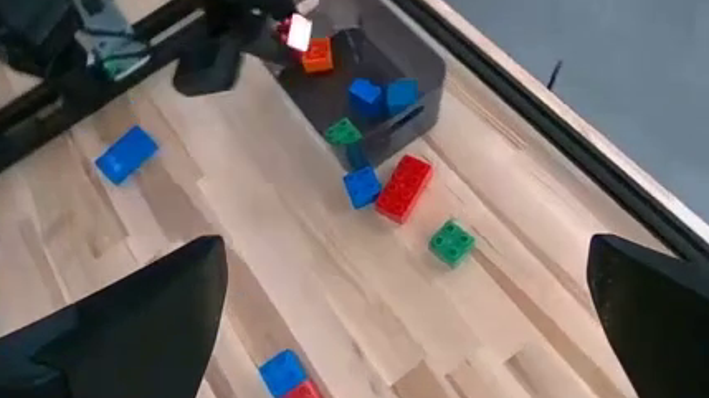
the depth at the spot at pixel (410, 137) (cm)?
56.2 centimetres.

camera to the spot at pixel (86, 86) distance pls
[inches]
25.1 inches.

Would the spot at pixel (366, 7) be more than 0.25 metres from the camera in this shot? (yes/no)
Yes.

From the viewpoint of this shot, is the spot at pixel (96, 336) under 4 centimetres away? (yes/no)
No.

